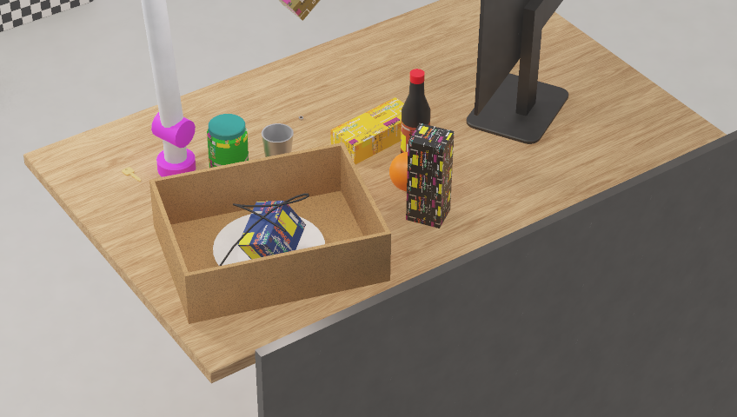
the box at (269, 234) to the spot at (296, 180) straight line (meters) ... 0.25
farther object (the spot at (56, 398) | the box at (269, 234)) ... spot at (56, 398)
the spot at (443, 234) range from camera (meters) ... 3.38
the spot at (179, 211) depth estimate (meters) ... 3.37
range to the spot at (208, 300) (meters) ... 3.15
